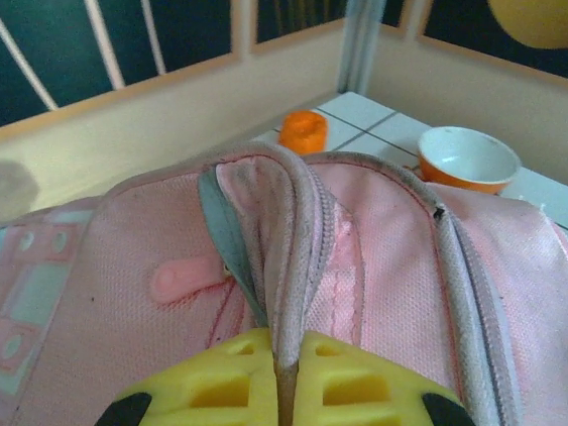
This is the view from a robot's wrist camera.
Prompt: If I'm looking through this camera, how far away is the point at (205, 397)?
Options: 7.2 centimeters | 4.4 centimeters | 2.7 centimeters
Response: 7.2 centimeters

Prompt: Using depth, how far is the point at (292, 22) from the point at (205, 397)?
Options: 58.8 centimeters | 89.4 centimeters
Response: 58.8 centimeters

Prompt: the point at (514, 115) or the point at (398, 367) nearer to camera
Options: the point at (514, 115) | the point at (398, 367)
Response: the point at (398, 367)

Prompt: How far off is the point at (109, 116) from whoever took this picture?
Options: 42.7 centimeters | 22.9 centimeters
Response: 42.7 centimeters

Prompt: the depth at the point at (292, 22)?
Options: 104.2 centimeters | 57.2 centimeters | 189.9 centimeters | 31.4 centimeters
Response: 57.2 centimeters

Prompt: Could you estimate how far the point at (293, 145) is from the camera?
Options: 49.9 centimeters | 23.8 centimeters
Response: 49.9 centimeters

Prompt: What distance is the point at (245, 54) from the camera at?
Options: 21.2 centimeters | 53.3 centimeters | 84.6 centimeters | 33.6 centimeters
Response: 53.3 centimeters

